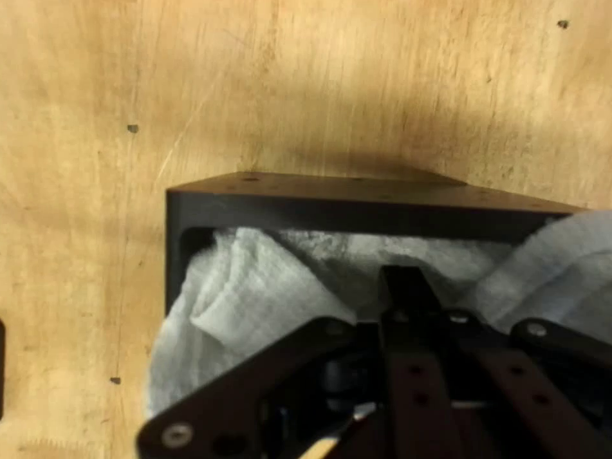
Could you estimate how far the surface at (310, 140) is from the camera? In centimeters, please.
about 26.7 centimeters
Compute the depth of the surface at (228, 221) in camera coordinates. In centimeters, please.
about 14.2 centimeters
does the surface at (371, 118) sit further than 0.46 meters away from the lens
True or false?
false
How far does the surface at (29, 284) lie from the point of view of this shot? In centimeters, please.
about 28.6 centimeters
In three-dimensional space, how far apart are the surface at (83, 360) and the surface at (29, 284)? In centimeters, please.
about 5.6 centimeters
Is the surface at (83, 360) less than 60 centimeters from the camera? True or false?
true
